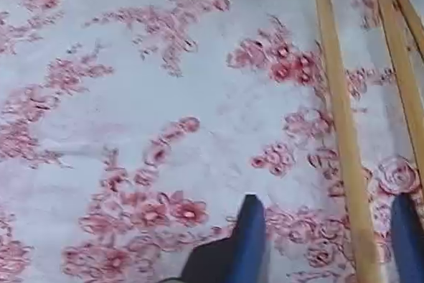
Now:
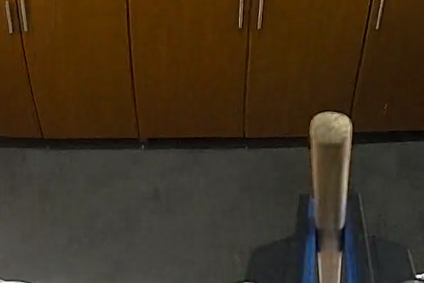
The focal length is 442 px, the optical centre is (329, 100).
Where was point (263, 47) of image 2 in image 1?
out of view
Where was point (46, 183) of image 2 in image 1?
out of view
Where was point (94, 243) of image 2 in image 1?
hidden
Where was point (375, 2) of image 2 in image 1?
out of view
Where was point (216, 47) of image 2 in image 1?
out of view
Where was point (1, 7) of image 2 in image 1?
out of view
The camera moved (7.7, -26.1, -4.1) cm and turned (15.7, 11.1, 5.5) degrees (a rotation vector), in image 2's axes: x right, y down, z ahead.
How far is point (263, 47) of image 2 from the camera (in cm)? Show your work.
In image 1: out of view, so can't triangulate
Depth ≈ 137.4 cm
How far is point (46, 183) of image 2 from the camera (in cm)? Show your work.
In image 1: out of view, so can't triangulate
Depth ≈ 124.7 cm
